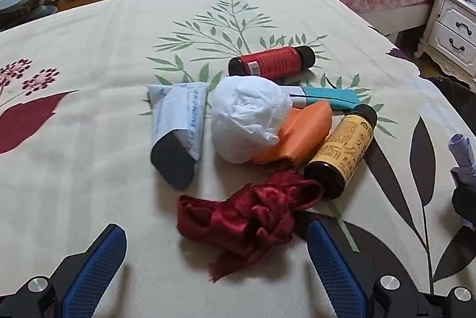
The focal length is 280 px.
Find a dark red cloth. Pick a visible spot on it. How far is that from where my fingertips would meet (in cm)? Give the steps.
Where the fingertips would meet: at (212, 226), depth ~ 13.1 cm
Dark red cloth: at (253, 221), depth ~ 11.5 cm
Ahead = object depth - fingertip depth = 11.5 - 13.1 = -1.6 cm
Right of the fingertips ~ 1.7 cm
Down from the fingertips ~ -0.6 cm
Straight-line distance = sqrt(ahead**2 + right**2 + down**2) = sqrt((-1.6)**2 + 1.7**2 + (-0.6)**2) = 2.4 cm
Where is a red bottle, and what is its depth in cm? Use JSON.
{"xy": [279, 63], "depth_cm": 19.5}
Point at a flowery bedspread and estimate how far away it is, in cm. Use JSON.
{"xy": [12, 152], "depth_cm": 16.5}
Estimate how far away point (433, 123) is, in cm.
18.9
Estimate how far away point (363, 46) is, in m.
0.26
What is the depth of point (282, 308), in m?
0.11
